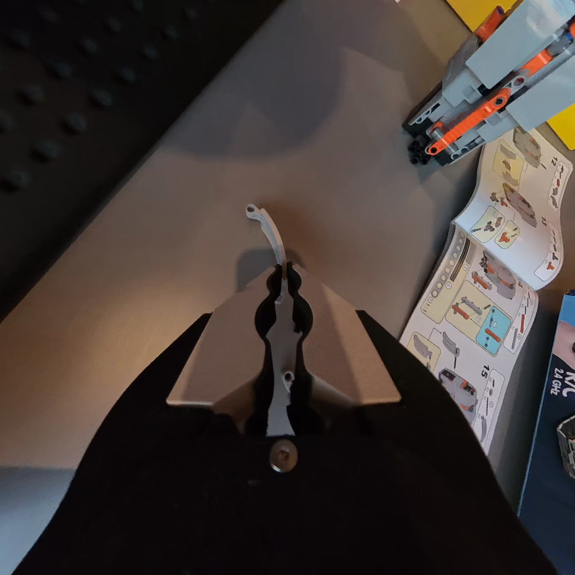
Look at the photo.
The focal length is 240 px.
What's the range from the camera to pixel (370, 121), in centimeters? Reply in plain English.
Relative to the camera, pixel (370, 121) sits at a depth of 21.8 centimeters.
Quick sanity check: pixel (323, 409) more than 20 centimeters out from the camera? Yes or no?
No
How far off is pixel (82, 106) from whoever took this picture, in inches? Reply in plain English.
The estimated depth of pixel (82, 106) from the camera is 5.3 inches.
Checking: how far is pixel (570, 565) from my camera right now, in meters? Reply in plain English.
Pixel (570, 565) has a depth from the camera of 0.163 meters.
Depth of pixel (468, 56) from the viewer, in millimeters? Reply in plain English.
The distance between the lens and pixel (468, 56) is 161 millimeters.
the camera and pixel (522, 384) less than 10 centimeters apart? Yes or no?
No
